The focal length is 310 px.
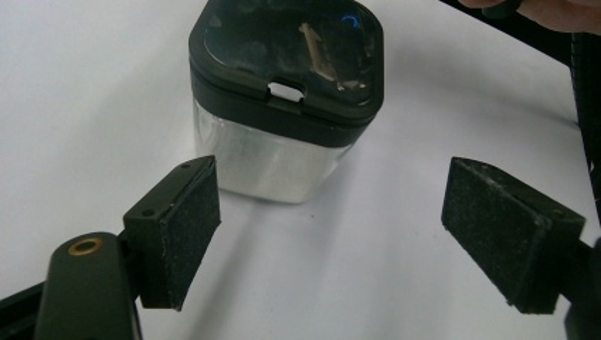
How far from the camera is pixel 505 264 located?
0.078 metres

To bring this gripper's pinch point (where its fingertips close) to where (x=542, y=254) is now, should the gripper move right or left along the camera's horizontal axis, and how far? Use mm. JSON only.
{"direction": "right", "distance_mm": 45}

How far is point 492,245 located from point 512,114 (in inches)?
10.02

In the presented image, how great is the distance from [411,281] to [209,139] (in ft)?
0.459

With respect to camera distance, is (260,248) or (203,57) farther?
(260,248)

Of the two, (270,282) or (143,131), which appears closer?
(270,282)

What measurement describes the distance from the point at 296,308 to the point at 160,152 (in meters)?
0.115

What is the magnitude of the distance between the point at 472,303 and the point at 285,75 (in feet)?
0.573

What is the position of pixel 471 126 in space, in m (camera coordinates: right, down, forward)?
(0.144, -0.037, 0.258)

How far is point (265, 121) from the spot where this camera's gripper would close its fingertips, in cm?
3.1

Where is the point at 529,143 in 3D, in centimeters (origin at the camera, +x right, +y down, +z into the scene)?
(20.0, -2.3, 26.7)

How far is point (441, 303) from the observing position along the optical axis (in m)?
0.179

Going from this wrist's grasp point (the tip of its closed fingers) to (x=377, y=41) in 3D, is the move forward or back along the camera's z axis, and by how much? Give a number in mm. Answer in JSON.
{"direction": "forward", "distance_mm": 20}

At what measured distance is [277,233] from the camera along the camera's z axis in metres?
0.173

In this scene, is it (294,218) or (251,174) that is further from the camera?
(294,218)

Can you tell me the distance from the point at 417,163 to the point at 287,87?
0.147 meters

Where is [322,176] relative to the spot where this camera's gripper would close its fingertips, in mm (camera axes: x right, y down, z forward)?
(1, 1, 40)

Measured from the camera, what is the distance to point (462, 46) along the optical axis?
12.25 inches

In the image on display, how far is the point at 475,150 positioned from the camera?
24.6 centimetres

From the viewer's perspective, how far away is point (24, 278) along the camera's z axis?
13.4 cm

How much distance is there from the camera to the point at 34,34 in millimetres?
192

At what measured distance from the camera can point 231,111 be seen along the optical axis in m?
0.113

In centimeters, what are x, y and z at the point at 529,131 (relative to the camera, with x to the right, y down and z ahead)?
(20.6, -3.5, 27.5)

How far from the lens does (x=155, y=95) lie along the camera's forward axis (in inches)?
7.65

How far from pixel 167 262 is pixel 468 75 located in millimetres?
311

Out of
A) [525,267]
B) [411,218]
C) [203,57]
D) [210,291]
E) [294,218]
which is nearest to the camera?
[525,267]

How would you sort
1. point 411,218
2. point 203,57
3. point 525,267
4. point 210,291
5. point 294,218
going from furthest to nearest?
point 411,218 → point 294,218 → point 210,291 → point 203,57 → point 525,267
